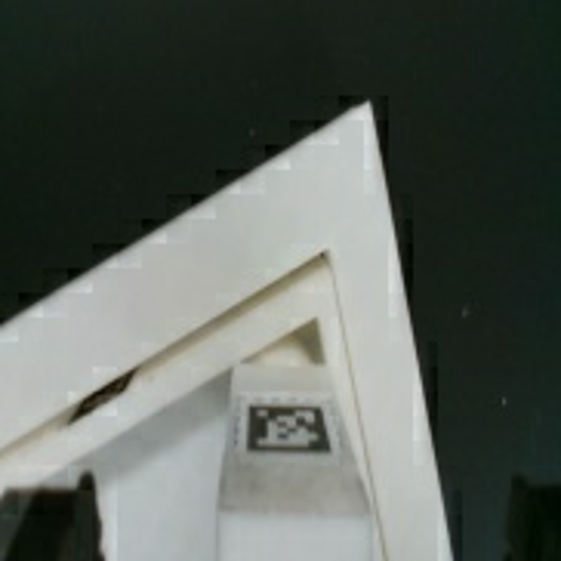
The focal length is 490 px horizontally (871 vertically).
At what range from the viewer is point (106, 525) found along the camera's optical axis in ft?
0.601

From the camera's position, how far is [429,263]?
0.184 meters

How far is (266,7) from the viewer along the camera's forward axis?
17.4 centimetres

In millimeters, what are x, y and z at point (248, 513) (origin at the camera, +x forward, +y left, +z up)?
(93, 6, -25)

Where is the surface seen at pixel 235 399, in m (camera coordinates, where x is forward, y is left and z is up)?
(0.135, 0.012, -0.019)

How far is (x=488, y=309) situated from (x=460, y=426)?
0.027 metres

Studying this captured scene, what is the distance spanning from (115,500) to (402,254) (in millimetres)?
119

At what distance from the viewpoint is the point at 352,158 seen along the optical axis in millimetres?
150

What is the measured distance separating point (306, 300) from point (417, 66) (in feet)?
0.220

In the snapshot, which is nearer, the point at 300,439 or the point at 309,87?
the point at 300,439

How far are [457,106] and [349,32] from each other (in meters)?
0.042

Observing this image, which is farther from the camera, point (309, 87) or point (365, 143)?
point (309, 87)

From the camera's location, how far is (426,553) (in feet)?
0.530

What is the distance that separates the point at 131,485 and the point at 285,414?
8.2cm

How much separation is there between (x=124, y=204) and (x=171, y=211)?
17 mm

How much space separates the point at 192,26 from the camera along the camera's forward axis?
0.568 ft

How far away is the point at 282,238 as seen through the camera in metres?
0.151

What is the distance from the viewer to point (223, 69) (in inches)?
6.88

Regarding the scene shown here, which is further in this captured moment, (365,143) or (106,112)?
(106,112)

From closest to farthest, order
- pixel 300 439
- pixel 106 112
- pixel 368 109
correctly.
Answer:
pixel 300 439, pixel 368 109, pixel 106 112

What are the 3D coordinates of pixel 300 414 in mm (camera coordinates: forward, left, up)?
(129, -5, -20)

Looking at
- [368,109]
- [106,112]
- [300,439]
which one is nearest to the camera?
[300,439]

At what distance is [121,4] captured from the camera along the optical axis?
0.172m
